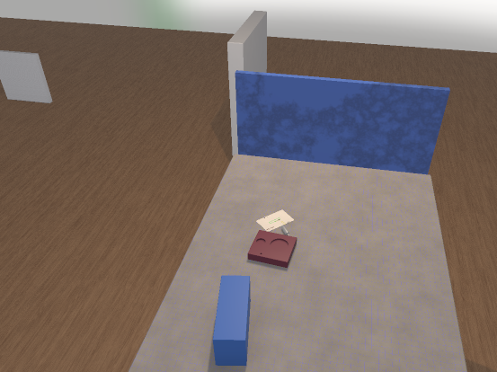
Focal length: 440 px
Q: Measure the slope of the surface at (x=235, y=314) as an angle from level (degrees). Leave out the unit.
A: 0
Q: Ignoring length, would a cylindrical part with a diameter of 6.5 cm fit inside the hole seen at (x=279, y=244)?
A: No
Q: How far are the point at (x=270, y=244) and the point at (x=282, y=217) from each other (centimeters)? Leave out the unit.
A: 12.4
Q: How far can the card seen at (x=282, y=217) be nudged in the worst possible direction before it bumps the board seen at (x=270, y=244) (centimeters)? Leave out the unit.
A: 1.8
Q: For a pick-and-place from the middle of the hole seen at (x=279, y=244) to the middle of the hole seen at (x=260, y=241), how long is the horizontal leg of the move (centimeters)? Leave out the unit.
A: 4.6
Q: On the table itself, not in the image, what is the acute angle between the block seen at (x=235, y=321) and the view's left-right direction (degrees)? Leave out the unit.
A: 87
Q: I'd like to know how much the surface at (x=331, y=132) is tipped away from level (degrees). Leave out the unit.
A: 90
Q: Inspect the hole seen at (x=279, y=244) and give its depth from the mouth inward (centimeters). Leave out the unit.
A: 0.4
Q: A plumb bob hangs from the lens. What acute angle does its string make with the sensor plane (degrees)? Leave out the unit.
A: 35
